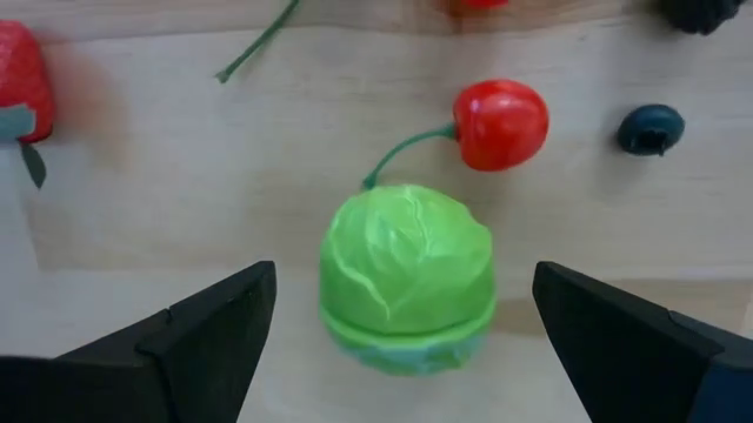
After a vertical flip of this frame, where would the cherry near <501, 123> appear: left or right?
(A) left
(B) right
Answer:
(B) right
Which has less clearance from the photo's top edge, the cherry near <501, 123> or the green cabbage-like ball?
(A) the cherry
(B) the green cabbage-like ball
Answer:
(A) the cherry
